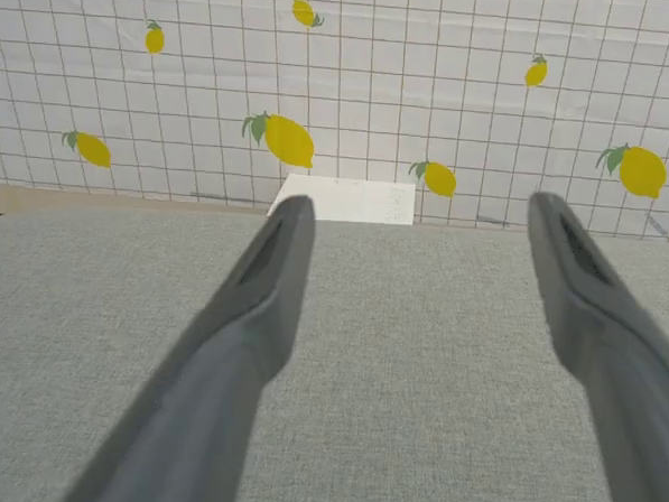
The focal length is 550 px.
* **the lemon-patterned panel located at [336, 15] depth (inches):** 30.5
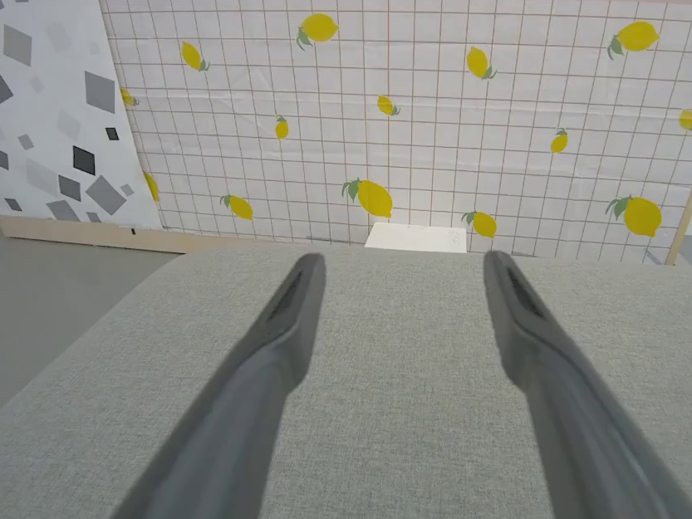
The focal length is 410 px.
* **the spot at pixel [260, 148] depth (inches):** 36.6
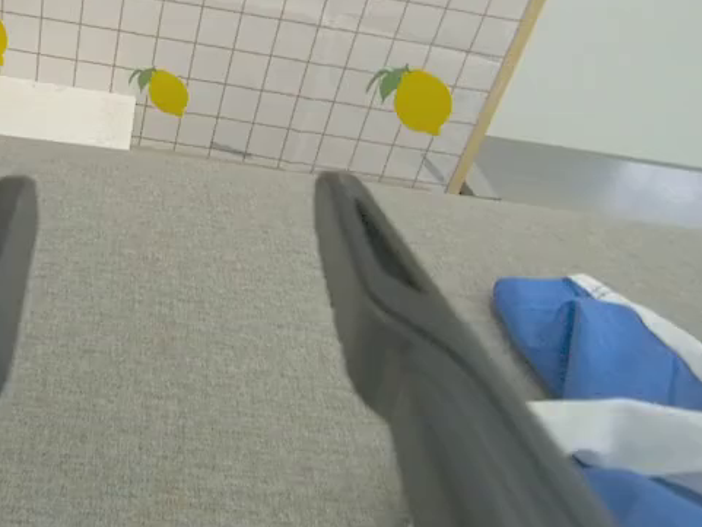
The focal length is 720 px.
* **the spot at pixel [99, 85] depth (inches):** 33.9
